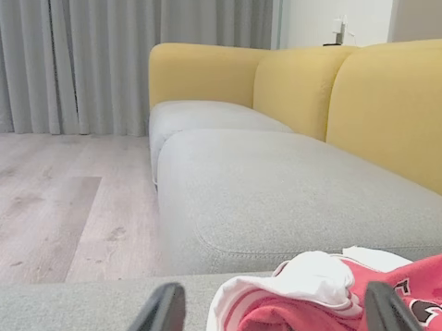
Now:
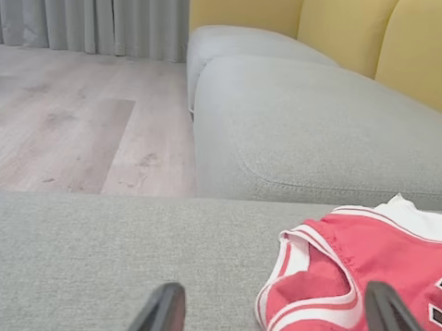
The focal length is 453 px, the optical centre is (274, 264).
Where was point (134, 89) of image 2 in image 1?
[99, 165]
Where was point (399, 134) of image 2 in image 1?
[345, 195]
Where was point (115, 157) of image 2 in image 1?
[82, 234]
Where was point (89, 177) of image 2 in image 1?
[57, 257]
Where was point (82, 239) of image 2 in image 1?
out of view
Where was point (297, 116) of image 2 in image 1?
[249, 186]
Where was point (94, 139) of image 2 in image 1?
[61, 218]
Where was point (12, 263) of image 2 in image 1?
out of view
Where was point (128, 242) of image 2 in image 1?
[84, 330]
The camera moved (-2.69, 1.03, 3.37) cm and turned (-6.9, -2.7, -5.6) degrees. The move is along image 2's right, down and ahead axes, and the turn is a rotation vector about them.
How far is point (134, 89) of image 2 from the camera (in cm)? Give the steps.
Match in image 1: (99, 165)
Lens distortion: small
Corrected for the turn = (99, 165) rotated by (6.9, 2.7, 5.6) degrees = (131, 92)
Shift in x = 131 − 134 = -3 px, too small to triangulate
Depth ≈ 234.7 cm
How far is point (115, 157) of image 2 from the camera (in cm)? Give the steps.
Match in image 1: (82, 234)
Lens distortion: small
Corrected for the turn = (82, 234) rotated by (6.9, 2.7, 5.6) degrees = (110, 162)
Shift in x = 110 − 115 = -5 px, too small to triangulate
Depth ≈ 146.8 cm
